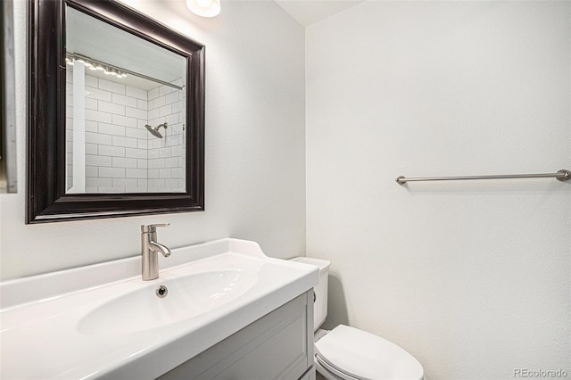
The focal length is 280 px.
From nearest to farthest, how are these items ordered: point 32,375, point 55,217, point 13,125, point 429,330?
1. point 13,125
2. point 32,375
3. point 55,217
4. point 429,330

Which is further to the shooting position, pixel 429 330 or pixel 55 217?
pixel 429 330

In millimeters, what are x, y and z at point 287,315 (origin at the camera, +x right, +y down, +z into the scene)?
(7, 368, 810)

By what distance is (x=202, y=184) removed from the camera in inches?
44.9

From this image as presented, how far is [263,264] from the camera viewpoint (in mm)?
1010

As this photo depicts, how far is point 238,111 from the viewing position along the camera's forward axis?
134cm

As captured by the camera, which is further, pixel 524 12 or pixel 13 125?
pixel 524 12

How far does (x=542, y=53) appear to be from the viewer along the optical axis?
1.18 metres

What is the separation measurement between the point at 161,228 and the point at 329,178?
107 cm

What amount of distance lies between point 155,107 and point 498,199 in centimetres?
152

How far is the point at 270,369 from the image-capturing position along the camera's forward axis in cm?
74

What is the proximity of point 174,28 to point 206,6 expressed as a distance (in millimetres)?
154

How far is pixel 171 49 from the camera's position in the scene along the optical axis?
1.06 metres

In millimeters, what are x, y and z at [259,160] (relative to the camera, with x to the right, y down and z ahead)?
(-139, -158, 1459)

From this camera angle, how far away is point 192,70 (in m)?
1.12

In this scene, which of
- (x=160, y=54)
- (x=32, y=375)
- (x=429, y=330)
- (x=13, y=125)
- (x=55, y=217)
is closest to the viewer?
(x=13, y=125)

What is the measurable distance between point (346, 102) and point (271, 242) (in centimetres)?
96

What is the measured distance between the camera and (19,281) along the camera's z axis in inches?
27.0

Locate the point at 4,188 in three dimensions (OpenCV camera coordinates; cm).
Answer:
(-29, 0, 28)

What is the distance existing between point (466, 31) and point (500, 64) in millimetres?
238

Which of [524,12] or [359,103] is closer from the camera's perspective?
[524,12]

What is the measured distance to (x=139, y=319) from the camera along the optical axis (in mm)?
767

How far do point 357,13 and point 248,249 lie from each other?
4.98ft
